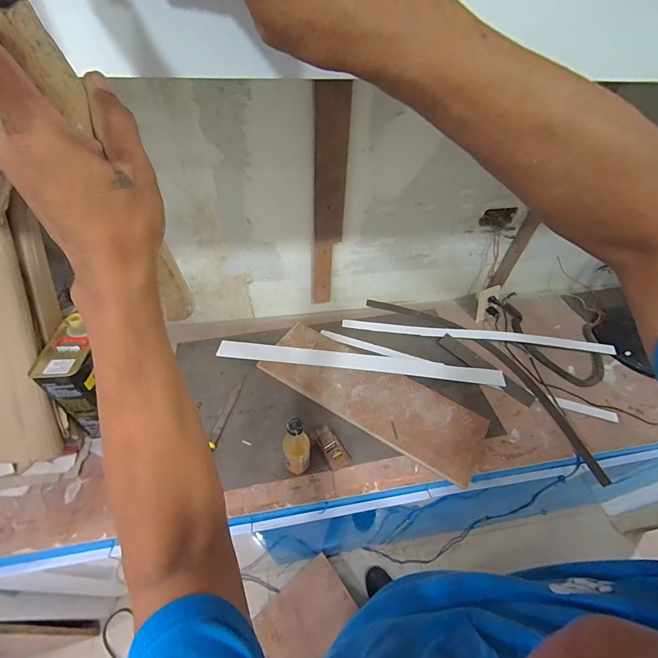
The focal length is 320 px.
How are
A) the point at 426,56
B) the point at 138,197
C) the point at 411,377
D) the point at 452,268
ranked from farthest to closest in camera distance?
the point at 452,268 > the point at 411,377 > the point at 138,197 > the point at 426,56

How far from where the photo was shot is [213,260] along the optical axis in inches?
34.70

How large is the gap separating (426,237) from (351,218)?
24.0cm

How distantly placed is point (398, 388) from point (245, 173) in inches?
25.90

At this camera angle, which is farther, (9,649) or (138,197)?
(9,649)

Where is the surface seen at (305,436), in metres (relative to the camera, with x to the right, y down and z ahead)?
(-0.049, 0.220, 0.665)

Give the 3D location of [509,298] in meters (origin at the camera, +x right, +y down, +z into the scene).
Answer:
(0.651, -0.110, 1.168)

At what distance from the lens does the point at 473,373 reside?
924 mm

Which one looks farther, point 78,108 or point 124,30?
point 124,30

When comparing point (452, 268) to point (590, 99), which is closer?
point (590, 99)

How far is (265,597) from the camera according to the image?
1222 millimetres

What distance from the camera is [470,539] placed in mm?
1364

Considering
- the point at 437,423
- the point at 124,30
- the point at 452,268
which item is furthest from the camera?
the point at 452,268

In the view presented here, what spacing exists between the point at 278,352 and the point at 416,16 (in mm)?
830

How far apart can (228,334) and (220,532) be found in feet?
2.566

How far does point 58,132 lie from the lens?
172mm

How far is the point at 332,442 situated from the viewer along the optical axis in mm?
776

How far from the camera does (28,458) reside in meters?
0.671

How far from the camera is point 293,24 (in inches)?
7.40

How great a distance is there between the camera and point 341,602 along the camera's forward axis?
3.461 ft

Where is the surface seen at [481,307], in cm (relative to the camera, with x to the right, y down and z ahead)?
(49.9, -7.1, 106.1)

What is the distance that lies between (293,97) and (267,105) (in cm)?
5.4

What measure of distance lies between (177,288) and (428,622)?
1.227ft
